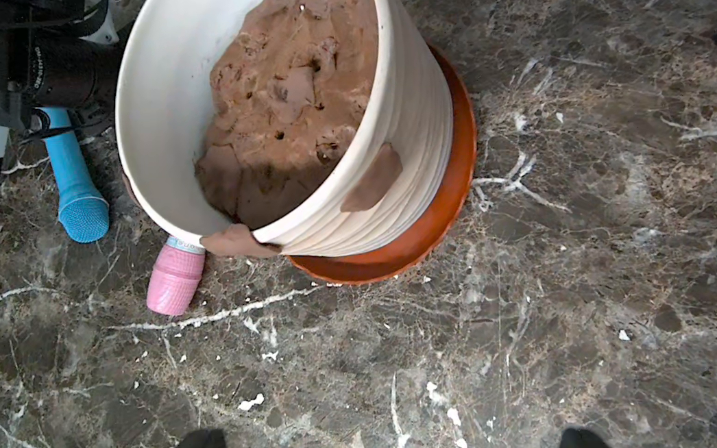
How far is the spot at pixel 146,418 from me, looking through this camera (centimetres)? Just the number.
50.8
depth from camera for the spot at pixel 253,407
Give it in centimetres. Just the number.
45.2
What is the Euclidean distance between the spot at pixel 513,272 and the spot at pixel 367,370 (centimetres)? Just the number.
14.7
